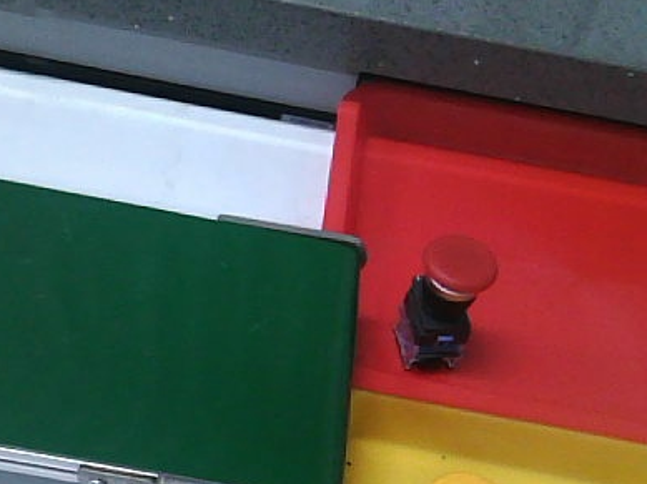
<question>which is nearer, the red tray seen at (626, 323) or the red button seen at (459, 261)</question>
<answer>The red button</answer>
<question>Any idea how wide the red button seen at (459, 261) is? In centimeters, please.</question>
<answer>Around 3.6 cm</answer>
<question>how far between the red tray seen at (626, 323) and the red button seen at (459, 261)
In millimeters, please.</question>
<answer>Around 155 mm</answer>
